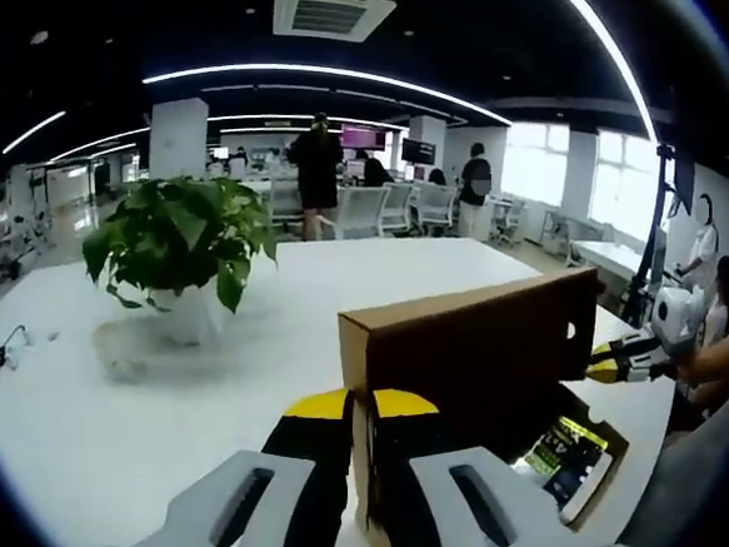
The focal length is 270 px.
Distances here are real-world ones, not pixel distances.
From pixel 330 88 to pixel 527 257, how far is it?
192.38 inches

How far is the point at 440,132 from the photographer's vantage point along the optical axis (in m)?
5.996

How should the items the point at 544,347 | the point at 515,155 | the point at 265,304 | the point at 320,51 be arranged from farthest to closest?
the point at 515,155 > the point at 320,51 > the point at 265,304 > the point at 544,347

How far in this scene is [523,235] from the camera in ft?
15.132

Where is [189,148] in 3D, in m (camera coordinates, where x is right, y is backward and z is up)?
(-3.422, -3.913, 2.443)

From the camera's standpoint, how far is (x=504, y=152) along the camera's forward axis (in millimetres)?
4969

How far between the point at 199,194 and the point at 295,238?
3003 mm

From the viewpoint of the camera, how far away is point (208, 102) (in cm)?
411.9

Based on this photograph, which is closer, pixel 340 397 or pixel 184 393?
pixel 340 397

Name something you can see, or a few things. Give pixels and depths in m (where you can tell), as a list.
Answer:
- white table [115,437]
- potted green plant [178,243]: 0.297 m
- lid [465,349]

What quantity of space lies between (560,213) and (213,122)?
7.840 m

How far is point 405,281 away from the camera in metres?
0.742

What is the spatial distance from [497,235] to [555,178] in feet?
6.072

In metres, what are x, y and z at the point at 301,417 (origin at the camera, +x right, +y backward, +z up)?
(-0.022, -0.080, -0.050)

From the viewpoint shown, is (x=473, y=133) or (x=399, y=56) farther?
(x=473, y=133)

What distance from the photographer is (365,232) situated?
231.4 centimetres

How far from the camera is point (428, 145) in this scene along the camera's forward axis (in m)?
3.676

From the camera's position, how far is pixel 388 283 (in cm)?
72.0
